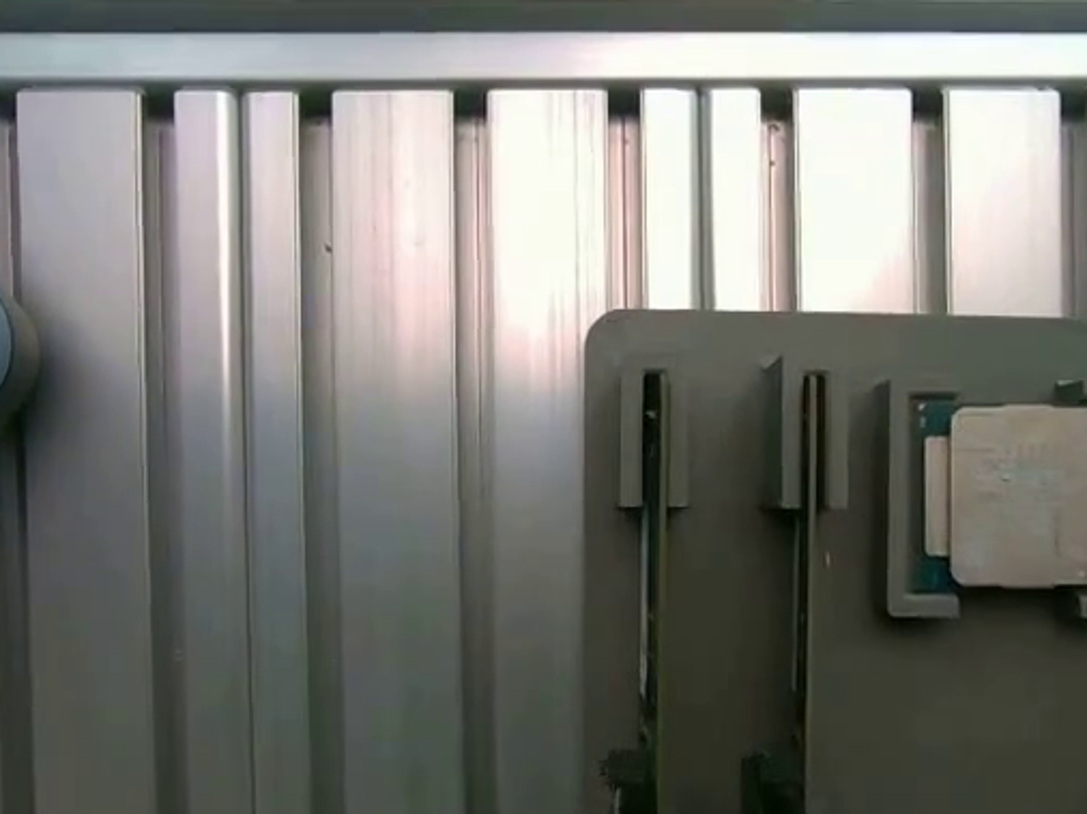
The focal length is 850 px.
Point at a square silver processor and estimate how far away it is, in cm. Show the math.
Pixel: (1021, 477)
Edges: (1023, 404), (1023, 587)
Span in the image = 587 - 404 = 183 px
Physical span: about 4.3 cm
Distance = focal length * physical span / span in the image = 850 * 4.3 / 183 = 20.0 cm
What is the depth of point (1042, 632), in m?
0.213
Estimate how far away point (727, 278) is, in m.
0.219
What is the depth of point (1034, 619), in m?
0.212
